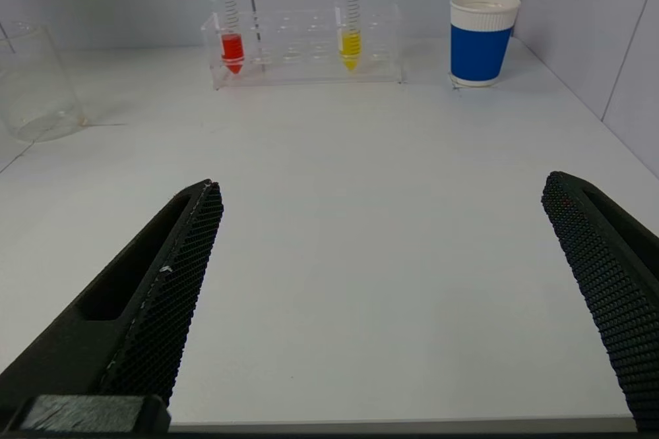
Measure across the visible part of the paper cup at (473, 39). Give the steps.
True size ~ 6.3 cm
Endpoints: (450, 39), (508, 39)
Size in the image = 508 - 450 = 58 px
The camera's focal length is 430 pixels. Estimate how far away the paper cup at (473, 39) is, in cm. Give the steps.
Distance = focal length * true size / size in the image = 430 * 6.3 / 58 = 46.7 cm
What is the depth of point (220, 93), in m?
0.528
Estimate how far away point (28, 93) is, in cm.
42.4
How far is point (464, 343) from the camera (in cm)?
24.2
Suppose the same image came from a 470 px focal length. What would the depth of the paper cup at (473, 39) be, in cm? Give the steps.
Distance = focal length * true size / size in the image = 470 * 6.3 / 58 = 51.1 cm
